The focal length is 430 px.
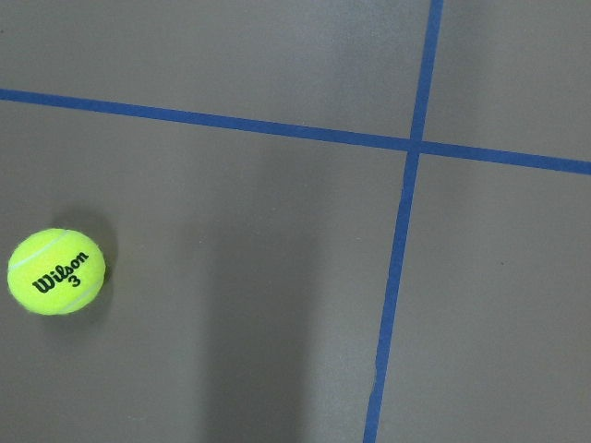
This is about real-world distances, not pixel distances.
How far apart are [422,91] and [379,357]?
22.1 centimetres

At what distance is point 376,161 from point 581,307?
198mm

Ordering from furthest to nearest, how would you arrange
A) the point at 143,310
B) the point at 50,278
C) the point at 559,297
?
the point at 143,310 > the point at 559,297 > the point at 50,278

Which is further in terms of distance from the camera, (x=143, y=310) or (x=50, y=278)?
(x=143, y=310)

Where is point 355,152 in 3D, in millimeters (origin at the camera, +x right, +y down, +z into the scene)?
(50, -56, 354)

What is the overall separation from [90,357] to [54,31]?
0.966ft

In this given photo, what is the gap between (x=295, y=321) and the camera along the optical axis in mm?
357

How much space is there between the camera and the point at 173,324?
0.368m

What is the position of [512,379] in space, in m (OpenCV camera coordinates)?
(0.173, 0.128, 0.339)

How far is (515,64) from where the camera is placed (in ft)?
1.119

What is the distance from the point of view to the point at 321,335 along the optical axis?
0.355m

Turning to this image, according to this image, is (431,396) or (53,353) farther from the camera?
(53,353)

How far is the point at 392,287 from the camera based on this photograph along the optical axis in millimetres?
350

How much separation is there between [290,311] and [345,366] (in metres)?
0.064

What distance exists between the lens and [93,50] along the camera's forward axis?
379 millimetres

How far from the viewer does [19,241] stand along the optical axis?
1.258ft

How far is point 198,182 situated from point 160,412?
7.94 inches

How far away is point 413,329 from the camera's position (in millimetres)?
347

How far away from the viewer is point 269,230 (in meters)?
0.361

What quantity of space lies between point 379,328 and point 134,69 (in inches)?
12.10

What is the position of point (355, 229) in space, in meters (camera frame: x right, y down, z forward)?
(0.049, 0.008, 0.353)

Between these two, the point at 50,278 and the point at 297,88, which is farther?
the point at 297,88

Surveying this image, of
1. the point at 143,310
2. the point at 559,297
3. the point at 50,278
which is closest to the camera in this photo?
the point at 50,278
